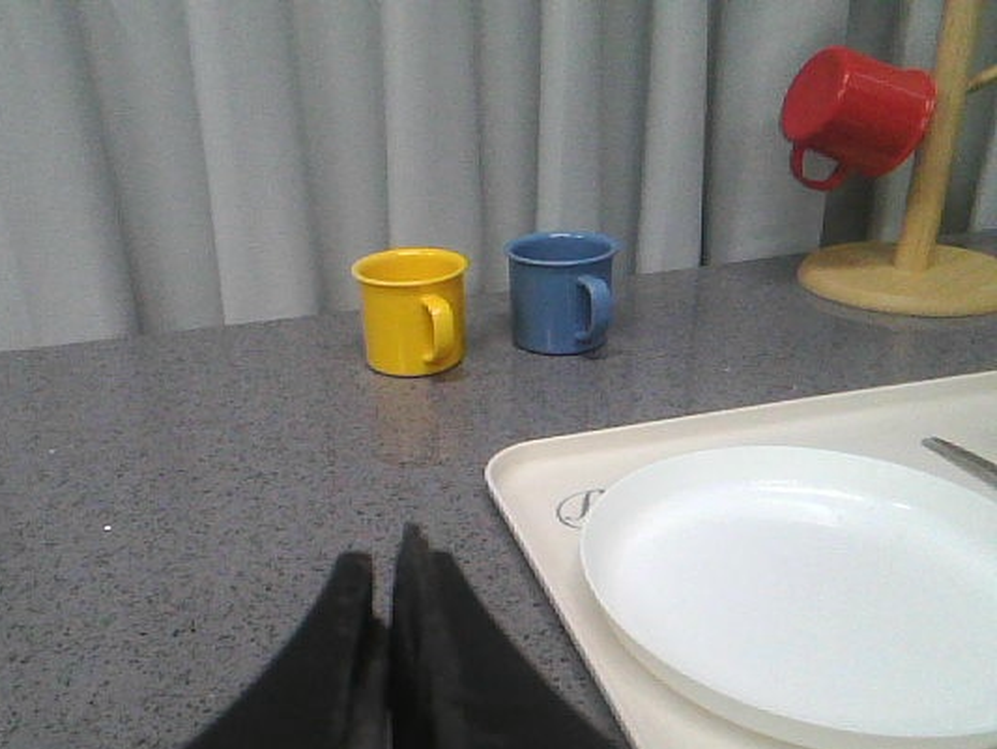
Prompt: Would you say the red mug or the tray is farther from the camera?
Response: red mug

Prompt: For a two-finger grasp, how wide is the red mug? Measure in cm. No need to be exact. Number only.
Response: 9

Prompt: Give me the range from the camera to the wooden mug stand. Measure in cm. No need to be exact. Number only.
Response: 69

